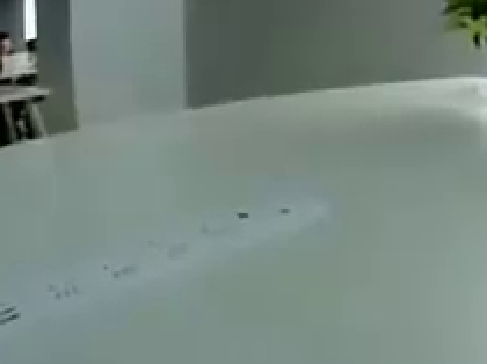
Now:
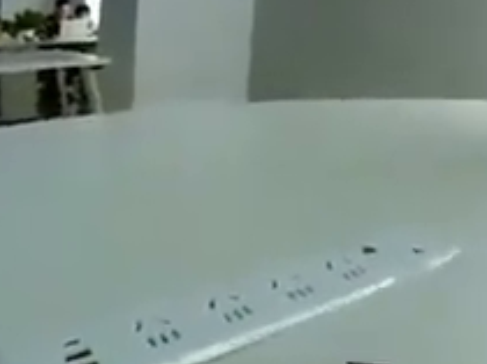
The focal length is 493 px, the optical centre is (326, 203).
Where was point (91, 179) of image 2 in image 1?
[24, 192]
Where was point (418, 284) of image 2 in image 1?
[281, 239]
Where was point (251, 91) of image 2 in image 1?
[189, 103]
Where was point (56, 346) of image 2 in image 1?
out of view
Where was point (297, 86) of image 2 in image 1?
[236, 93]
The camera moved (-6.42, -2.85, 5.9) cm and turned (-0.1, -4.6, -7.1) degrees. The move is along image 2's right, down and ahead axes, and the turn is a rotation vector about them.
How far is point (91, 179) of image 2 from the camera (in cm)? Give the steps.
Same point in image 1: (24, 192)
Lens distortion: too large to triangulate
Depth by eye ~ 42.5 cm
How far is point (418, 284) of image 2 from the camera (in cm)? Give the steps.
Same point in image 1: (281, 239)
Lens distortion: small
With the camera's turn undone = (281, 239) rotated by (0.1, 4.6, 7.1) degrees = (317, 235)
Parallax in x = 317 - 418 = -101 px
Pixels from centre = 317 - 326 = -9 px
Depth = (focal length * move right - pixels from centre * move ahead) / parallax = (493 * (-6.42) - (-9) * 5.9) / (-101) = (-3165.06 - (-53.1)) / (-101) = -3111.96 / (-101) = 30.8 cm
